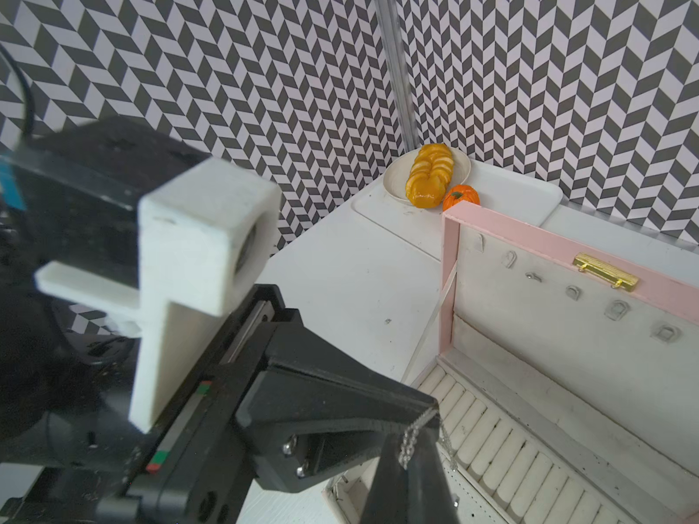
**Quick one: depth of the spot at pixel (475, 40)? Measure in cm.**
49.4 centimeters

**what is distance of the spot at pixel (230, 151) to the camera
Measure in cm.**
59.7 centimeters

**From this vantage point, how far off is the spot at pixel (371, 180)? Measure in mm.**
806 millimeters

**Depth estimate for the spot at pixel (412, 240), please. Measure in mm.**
557 millimeters

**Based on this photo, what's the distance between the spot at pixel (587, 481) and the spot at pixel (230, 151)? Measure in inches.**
26.7 inches

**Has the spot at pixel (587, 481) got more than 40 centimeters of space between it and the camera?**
no

